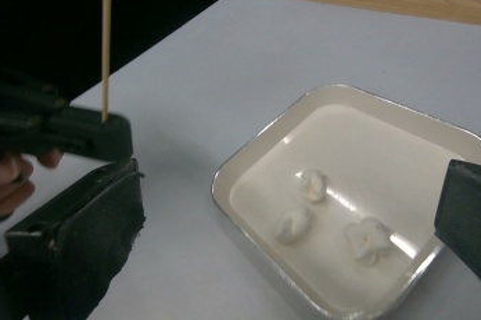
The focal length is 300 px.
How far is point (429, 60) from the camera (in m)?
0.272
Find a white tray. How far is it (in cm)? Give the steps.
Pixel: (381, 148)
Edge pixels: (274, 123), (436, 253)
Apparent size = √((436 - 274)² + (253 - 123)²) = 208 px
Actual size ≈ 14.9 cm
Distance = focal length × actual size / apparent size = 300 × 14.9 / 208 = 21.5 cm
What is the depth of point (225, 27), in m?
0.442
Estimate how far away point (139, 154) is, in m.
0.314
